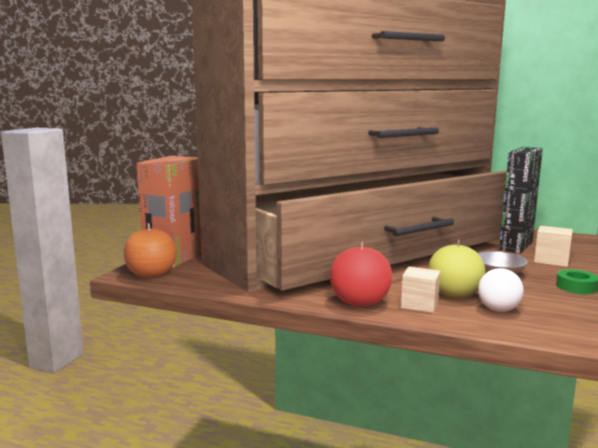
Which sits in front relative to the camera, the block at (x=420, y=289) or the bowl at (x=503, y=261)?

the block

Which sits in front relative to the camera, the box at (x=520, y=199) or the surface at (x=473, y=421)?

the box at (x=520, y=199)

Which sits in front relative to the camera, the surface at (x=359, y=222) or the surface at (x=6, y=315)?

the surface at (x=359, y=222)

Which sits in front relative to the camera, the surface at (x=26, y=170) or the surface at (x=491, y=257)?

the surface at (x=491, y=257)

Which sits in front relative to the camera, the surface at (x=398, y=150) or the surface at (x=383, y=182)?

the surface at (x=398, y=150)

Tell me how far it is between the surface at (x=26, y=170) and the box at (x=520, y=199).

143.7 centimetres

